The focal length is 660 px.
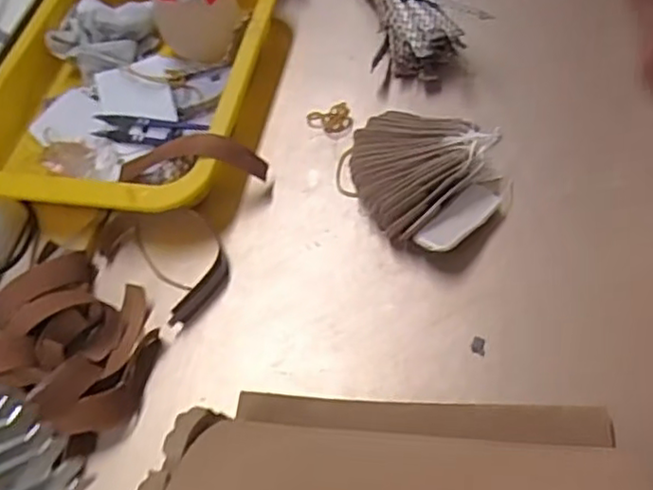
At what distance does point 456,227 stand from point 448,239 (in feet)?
0.035

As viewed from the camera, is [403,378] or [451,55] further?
[451,55]

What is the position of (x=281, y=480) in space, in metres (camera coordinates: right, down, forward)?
(-0.019, 0.103, 0.297)

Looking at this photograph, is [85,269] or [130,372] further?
[85,269]

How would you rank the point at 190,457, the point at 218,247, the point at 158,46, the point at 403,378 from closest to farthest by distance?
the point at 190,457
the point at 403,378
the point at 218,247
the point at 158,46

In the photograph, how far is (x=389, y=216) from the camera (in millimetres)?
420

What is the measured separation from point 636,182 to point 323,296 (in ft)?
0.750

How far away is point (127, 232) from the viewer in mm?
476

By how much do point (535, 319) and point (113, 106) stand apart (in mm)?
349

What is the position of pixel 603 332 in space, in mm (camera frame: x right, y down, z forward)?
(166, 53, 383)

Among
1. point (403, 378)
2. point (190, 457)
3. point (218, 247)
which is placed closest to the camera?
point (190, 457)

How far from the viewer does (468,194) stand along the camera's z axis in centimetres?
44.4

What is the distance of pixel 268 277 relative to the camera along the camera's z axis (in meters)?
0.443

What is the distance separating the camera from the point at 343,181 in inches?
18.31

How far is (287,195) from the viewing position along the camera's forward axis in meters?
0.474

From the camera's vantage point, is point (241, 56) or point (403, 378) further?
point (241, 56)

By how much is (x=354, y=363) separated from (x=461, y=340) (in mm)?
65

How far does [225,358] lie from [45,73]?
0.994 feet

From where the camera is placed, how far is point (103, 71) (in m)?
0.538

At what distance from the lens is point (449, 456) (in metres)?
0.317

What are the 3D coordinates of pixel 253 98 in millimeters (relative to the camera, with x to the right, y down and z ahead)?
(-58, -118, 535)

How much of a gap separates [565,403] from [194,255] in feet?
0.826

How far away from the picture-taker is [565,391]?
36.8cm
